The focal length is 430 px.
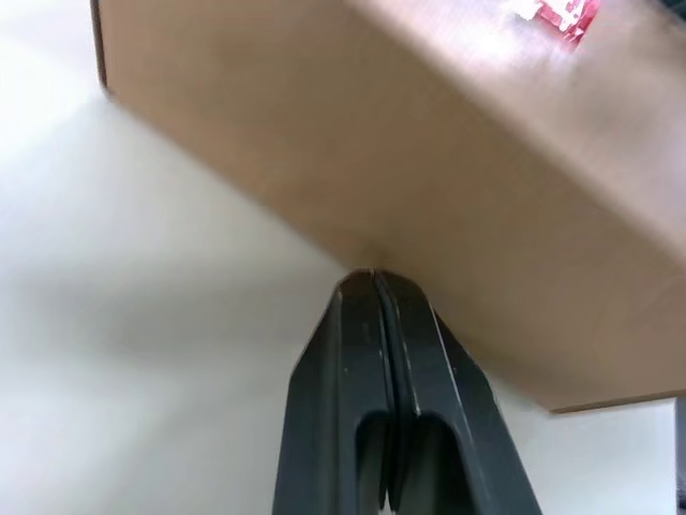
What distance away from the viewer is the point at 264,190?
0.098m

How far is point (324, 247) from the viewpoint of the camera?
101 millimetres

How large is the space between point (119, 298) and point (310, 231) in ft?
0.141

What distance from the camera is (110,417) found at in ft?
0.246

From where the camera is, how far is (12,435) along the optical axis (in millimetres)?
69

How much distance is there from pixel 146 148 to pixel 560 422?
126mm

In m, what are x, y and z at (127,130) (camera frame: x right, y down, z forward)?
(-0.052, -0.031, 0.100)

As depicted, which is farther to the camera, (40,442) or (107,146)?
(107,146)

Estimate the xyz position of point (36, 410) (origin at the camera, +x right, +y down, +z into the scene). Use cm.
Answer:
(-5.3, 2.6, 7.1)

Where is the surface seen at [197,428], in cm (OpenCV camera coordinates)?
(-2.7, 3.1, 7.7)

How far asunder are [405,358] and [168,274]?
0.179 ft

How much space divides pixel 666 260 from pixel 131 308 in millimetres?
94

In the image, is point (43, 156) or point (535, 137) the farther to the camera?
point (43, 156)

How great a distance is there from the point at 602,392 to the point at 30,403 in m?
0.115

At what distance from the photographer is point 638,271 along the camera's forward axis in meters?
0.065

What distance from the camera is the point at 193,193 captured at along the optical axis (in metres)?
0.099

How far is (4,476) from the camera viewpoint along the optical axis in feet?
0.218

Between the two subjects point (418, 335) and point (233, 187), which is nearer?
point (418, 335)

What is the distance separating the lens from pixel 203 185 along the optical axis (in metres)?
0.100

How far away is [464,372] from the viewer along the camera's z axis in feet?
0.207

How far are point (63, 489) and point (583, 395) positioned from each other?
0.107 meters
